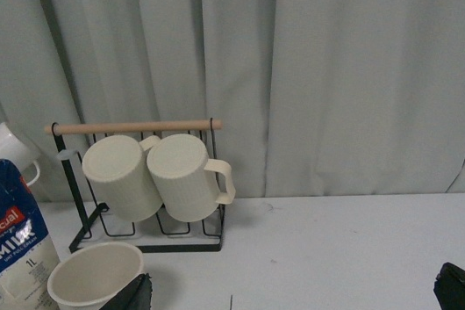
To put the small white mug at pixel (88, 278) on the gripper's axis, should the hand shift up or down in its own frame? down
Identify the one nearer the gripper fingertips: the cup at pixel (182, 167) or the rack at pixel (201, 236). the cup
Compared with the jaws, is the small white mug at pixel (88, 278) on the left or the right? left
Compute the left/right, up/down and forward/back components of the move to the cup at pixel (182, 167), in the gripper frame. 9.2 centimetres to the left / 10.8 centimetres down / 30.3 centimetres forward
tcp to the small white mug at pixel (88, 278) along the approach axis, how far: 22.2 centimetres
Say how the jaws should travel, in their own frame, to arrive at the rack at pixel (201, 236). 8.6 centimetres to the left / 25.0 centimetres down / 35.7 centimetres forward
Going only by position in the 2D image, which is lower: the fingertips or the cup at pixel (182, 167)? the fingertips
